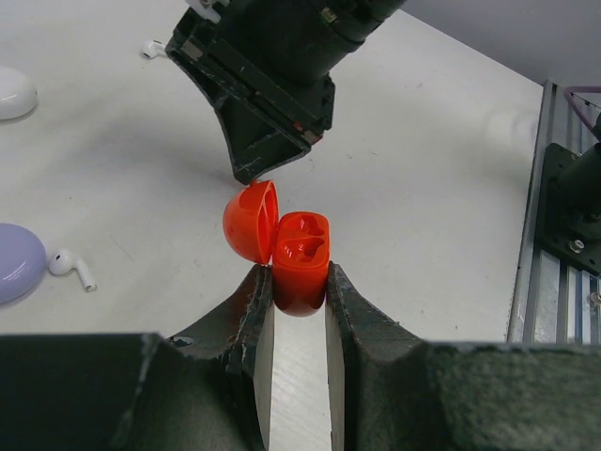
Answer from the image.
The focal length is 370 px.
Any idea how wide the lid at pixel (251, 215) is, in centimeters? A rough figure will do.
approximately 2 cm
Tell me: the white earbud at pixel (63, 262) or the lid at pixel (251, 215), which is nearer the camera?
the lid
